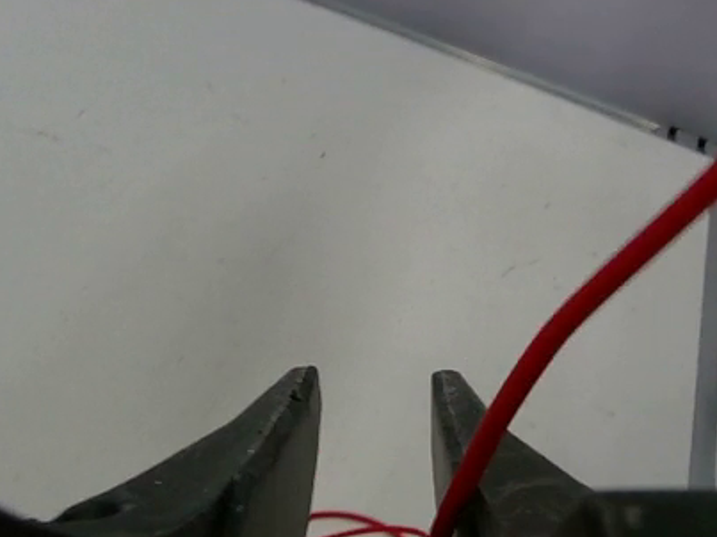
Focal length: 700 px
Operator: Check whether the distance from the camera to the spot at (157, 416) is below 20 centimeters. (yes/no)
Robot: no
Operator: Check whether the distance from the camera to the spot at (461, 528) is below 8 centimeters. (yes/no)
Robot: yes
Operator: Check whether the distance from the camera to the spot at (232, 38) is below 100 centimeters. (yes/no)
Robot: yes
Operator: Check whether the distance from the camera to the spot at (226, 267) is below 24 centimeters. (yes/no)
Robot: no
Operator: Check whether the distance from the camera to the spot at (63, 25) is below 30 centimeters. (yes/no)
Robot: no
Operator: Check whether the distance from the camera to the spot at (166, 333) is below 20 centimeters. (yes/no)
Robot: no
